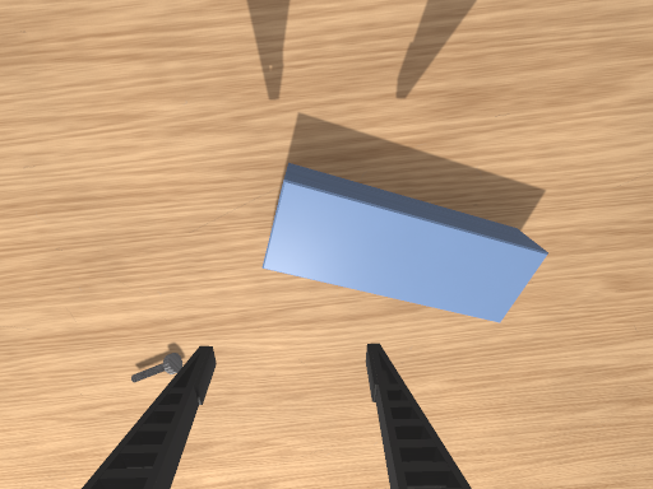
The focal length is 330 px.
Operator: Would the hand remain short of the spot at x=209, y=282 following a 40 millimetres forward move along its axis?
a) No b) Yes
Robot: b
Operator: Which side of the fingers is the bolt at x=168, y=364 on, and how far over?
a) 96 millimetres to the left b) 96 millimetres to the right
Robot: a
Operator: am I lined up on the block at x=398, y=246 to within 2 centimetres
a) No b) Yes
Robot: a
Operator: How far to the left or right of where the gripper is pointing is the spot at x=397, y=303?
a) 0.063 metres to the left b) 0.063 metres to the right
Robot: b
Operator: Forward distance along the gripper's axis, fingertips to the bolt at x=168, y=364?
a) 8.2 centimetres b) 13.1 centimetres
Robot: a
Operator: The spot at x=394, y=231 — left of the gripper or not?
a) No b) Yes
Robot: a
